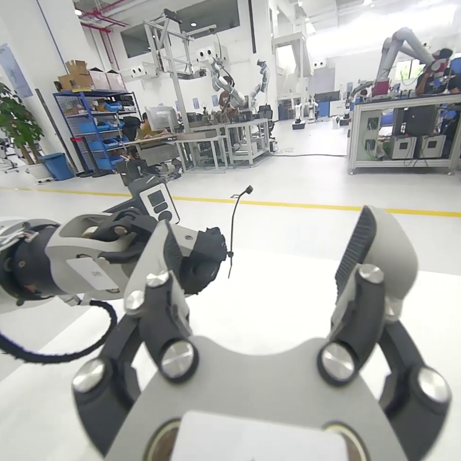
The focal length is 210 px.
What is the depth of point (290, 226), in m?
1.976
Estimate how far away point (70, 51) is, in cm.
371.4
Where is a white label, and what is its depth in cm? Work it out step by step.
Position in the image: (85, 266)
Opposite edges: (76, 258), (109, 289)
Apparent span = sqrt((109 - 76)**2 + (289 - 258)**2) = 45 px
Real span ~ 3.5 cm
Depth = focal length * real span / apparent span = 210 * 3.5 / 45 = 16.3 cm
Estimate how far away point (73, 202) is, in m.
3.187
